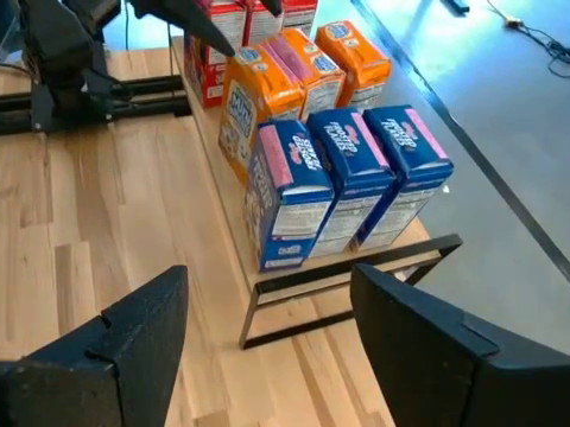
Need the left-right offset of the orange cereal box at (x=314, y=67) wrt the fingertips. A rough figure will do.
=> right 5 centimeters
What's the image-vertical offset of the orange cereal box at (x=314, y=67) from the gripper's line in the wrist camera? A rough figure will do.
=> up 6 centimeters
What's the range from the camera to the orange cereal box at (x=314, y=67)? A rough figure will do.
=> 33 centimeters
Identify whether the blue cereal box at (x=290, y=190) is left or right of the gripper in the image.
=> right
